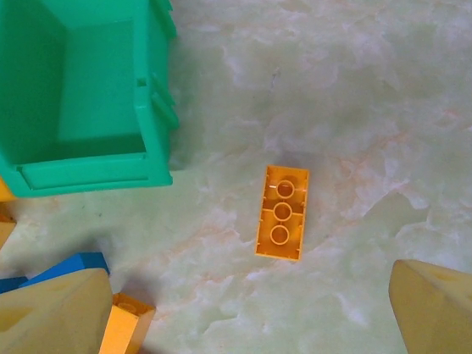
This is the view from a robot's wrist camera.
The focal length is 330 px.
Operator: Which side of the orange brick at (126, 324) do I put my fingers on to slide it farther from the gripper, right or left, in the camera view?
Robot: Right
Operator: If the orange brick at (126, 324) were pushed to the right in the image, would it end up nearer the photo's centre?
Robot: Yes
